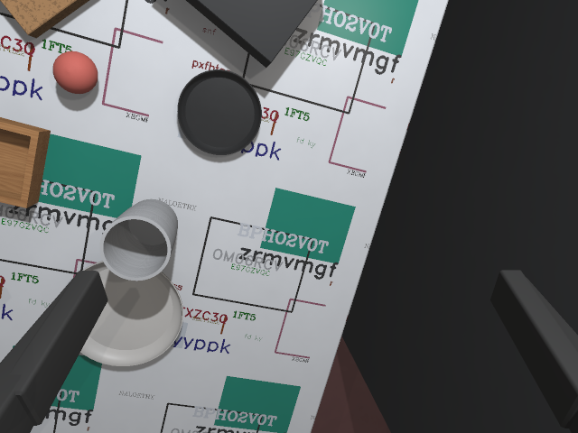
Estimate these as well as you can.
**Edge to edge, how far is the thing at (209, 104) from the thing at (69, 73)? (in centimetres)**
about 7.9cm

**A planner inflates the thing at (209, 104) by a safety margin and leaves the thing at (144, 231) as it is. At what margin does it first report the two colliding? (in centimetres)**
about 7.3cm

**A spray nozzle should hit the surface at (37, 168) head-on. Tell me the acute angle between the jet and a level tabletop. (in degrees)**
about 1°

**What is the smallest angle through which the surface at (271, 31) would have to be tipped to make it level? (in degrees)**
about 0°

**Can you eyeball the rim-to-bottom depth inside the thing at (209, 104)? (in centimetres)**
about 1.0cm

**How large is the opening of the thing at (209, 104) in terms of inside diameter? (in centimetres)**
about 8.7cm

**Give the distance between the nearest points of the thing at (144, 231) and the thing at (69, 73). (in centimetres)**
about 12.1cm

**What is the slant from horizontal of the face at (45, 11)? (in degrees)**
about 0°

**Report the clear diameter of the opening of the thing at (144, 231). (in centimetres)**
about 5.7cm

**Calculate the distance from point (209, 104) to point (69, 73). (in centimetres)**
about 13.5cm

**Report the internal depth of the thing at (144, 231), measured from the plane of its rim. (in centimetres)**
about 8.9cm

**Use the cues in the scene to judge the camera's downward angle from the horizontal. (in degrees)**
about 73°

